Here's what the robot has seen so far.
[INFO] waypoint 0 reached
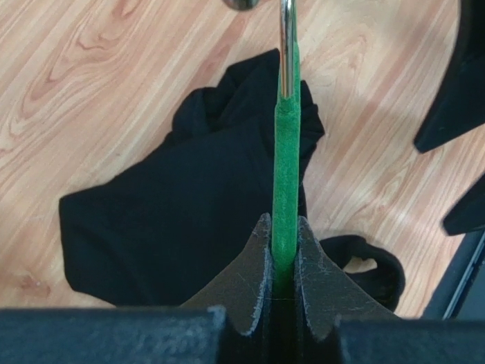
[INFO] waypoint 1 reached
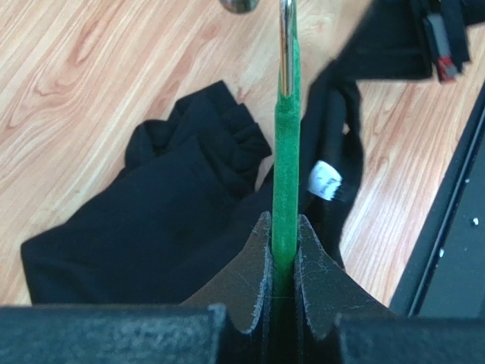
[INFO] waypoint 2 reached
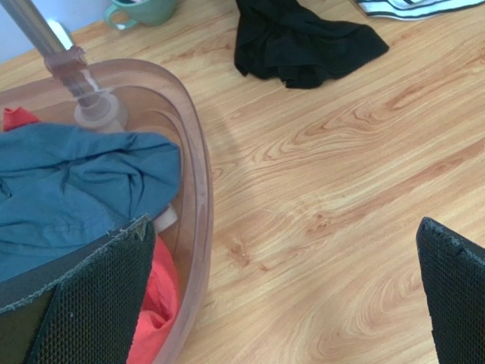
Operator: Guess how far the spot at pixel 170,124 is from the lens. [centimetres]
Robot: Estimated at 45.4 cm.
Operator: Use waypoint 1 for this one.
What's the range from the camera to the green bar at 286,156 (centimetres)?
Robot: That's 11.3 cm.
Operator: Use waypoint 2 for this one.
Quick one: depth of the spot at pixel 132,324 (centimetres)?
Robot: Around 13.2 cm.
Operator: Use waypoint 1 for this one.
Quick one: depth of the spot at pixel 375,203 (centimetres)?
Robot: Roughly 39.8 cm.
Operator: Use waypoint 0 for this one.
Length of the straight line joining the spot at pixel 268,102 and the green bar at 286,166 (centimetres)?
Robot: They're about 25.5 cm apart.
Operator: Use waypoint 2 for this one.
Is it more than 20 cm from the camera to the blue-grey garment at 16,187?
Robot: Yes
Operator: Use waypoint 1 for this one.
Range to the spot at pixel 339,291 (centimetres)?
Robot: Depth: 8.5 cm.
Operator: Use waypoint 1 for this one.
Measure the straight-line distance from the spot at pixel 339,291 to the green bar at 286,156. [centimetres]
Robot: 4.0 cm or so.
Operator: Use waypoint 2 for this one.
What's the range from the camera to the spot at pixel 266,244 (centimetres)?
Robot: The depth is 46.7 cm.
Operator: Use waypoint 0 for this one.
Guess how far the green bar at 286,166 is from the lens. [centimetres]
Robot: Approximately 11.2 cm.
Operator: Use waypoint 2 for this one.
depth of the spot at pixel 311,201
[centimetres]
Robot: Maybe 47.7 cm.
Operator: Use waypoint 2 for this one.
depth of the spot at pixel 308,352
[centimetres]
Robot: 41.3 cm.
